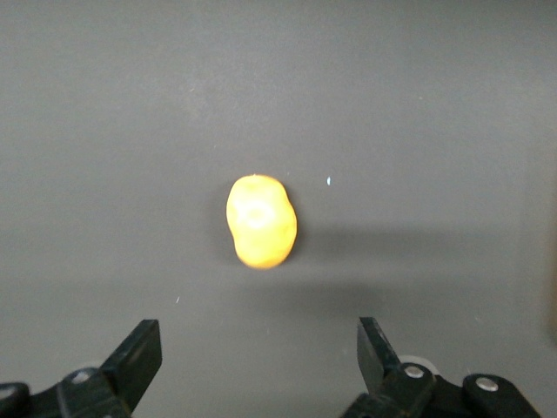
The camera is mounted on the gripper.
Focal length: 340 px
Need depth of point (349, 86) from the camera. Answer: 34.8 centimetres, roughly.
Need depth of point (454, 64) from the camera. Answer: 34.2 centimetres, roughly.
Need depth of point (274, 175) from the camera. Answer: 36.4 centimetres, roughly.
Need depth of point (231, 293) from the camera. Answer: 38.6 centimetres, roughly.
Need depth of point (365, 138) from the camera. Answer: 35.5 centimetres, roughly.
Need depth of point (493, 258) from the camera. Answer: 37.2 centimetres, roughly.
